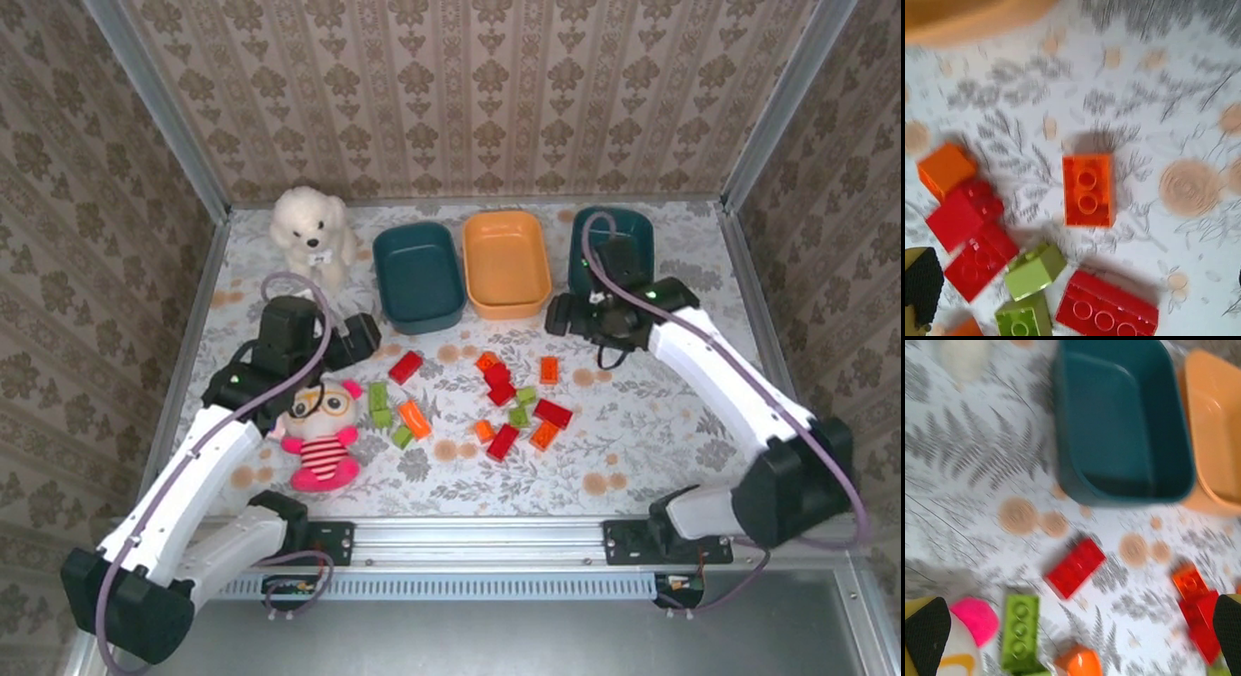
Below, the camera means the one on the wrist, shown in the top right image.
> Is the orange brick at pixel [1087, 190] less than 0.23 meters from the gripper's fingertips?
Yes
